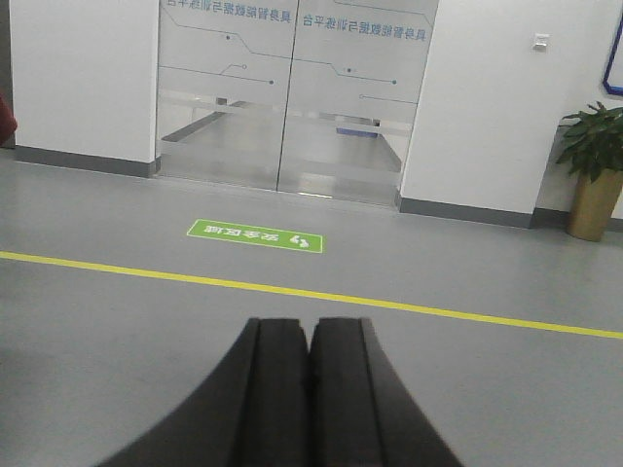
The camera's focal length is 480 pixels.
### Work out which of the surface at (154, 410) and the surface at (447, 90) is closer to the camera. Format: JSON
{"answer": "surface at (154, 410)"}

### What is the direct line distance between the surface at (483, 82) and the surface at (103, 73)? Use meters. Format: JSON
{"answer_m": 2.65}

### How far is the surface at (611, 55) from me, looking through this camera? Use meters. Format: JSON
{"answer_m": 3.43}

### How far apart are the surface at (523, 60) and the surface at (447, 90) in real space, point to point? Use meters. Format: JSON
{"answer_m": 0.53}

